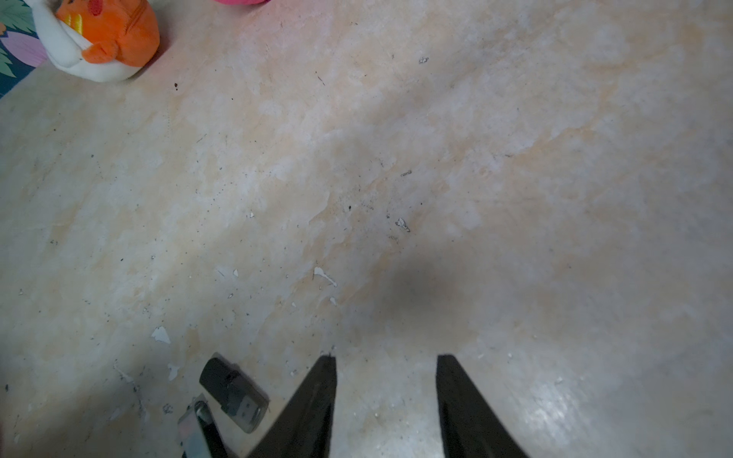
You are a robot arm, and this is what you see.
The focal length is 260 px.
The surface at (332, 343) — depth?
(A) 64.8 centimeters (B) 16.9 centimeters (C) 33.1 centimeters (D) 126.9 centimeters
(B) 16.9 centimeters
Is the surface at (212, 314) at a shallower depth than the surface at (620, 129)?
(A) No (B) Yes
(A) No
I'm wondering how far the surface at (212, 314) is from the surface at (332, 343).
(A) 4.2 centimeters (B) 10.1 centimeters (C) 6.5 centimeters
(B) 10.1 centimeters
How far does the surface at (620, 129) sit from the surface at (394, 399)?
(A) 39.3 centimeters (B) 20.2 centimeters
(B) 20.2 centimeters
